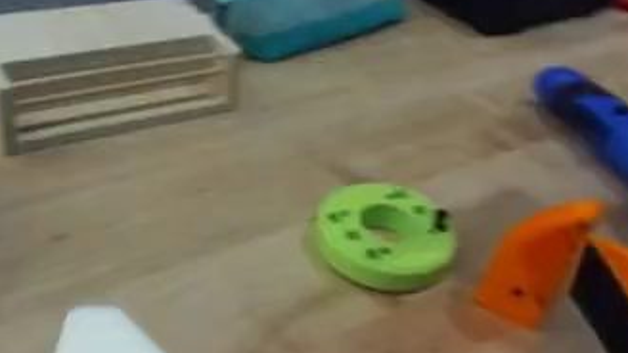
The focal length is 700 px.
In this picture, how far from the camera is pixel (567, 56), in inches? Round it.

30 inches or so.

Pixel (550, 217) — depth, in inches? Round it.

About 15 inches from the camera.

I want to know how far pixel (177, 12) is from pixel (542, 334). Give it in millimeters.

Just about 375 millimeters.

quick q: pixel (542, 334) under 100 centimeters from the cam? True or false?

true

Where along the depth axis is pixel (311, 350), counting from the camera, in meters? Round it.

0.37 meters or so.

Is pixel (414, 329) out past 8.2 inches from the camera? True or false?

true

